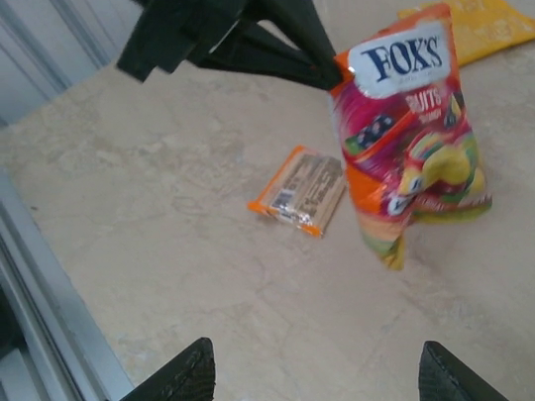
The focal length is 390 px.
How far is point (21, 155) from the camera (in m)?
0.51
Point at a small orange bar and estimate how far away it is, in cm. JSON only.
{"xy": [299, 191], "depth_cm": 38.0}
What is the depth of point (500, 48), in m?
0.46
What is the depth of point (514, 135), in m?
0.39
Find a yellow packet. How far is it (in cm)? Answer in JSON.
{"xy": [485, 23], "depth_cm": 48.1}
